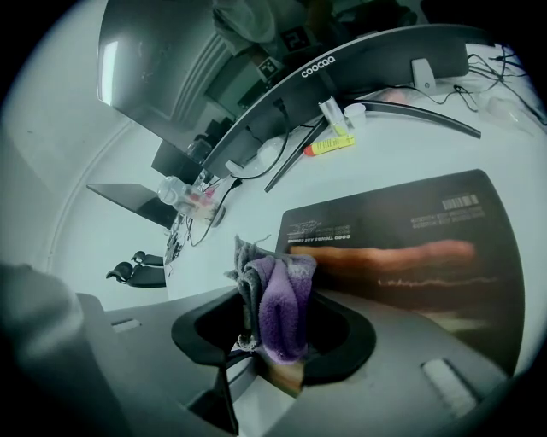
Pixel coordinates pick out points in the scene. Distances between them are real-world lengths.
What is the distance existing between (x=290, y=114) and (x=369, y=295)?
1.083 feet

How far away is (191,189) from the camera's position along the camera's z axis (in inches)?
11.75

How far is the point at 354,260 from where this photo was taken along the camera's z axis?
9.4 cm

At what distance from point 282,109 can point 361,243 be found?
0.719ft

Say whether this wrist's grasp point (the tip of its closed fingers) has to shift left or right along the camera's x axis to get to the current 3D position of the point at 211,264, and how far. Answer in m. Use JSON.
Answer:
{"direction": "left", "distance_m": 0.137}

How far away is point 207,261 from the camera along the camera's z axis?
298mm

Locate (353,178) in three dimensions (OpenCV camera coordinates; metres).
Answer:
(0.091, -0.048, 0.130)

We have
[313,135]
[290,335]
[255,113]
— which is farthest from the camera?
[313,135]

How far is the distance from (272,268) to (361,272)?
2.76 inches

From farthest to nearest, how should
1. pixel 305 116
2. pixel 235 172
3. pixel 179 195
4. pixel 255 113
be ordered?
pixel 235 172 > pixel 179 195 > pixel 305 116 > pixel 255 113

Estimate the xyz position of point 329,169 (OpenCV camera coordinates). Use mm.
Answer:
(76, -70, 162)

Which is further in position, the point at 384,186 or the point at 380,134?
the point at 380,134

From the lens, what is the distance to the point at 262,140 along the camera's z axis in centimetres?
27.6

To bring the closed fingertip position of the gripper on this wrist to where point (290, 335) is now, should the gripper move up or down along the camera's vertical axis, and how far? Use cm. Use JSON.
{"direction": "down", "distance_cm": 1.7}

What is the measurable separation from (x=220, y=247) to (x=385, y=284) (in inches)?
11.59

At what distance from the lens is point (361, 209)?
0.108 m

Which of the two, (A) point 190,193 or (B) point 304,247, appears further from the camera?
(A) point 190,193

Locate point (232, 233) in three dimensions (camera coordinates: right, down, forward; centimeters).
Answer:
(-8.7, 2.7, 26.7)

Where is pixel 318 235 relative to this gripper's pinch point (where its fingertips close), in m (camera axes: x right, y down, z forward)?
(0.053, -0.038, 0.023)

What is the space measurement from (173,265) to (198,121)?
0.752 meters

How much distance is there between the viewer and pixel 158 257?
1472 mm

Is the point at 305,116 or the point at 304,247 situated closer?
the point at 304,247

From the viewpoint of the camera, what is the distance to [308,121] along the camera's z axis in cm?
25.0

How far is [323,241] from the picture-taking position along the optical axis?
0.122m

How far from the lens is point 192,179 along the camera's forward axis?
0.848 meters

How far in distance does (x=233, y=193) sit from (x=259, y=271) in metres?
0.342

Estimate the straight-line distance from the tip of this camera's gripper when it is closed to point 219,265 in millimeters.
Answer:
181
